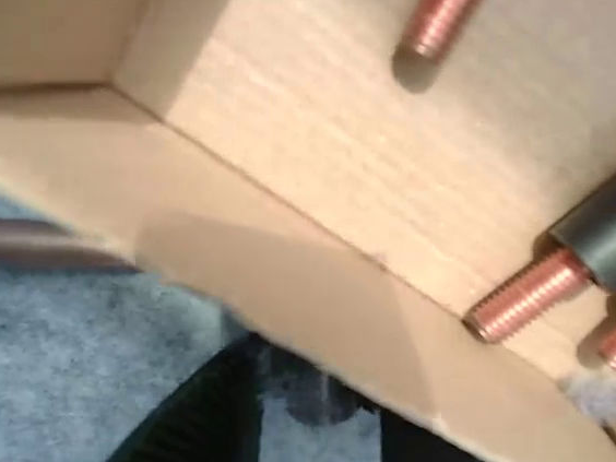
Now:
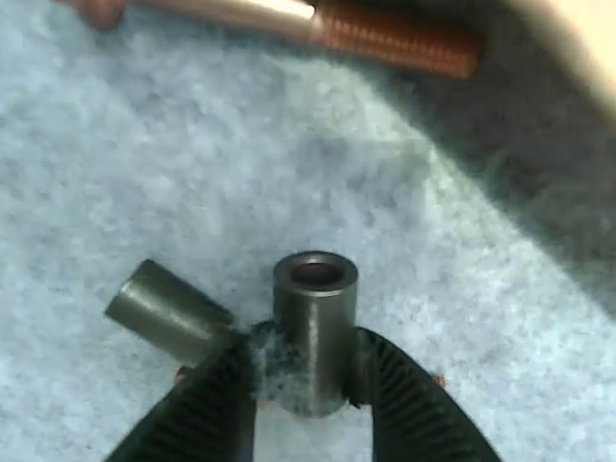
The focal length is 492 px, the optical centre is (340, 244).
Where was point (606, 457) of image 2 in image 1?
out of view
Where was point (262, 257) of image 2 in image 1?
out of view
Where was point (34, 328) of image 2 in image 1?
out of view
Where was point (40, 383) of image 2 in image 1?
out of view
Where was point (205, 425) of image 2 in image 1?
on the gripper
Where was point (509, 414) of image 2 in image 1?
out of view
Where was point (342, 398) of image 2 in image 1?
on the gripper
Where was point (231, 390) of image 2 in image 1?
on the gripper
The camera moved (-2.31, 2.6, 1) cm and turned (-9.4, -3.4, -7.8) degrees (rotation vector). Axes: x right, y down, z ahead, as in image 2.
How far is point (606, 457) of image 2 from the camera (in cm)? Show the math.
In image 1: out of view, so can't triangulate
Depth by eye ≈ 14.9 cm
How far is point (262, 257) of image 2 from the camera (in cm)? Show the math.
In image 1: out of view, so can't triangulate
Depth by eye ≈ 12.4 cm
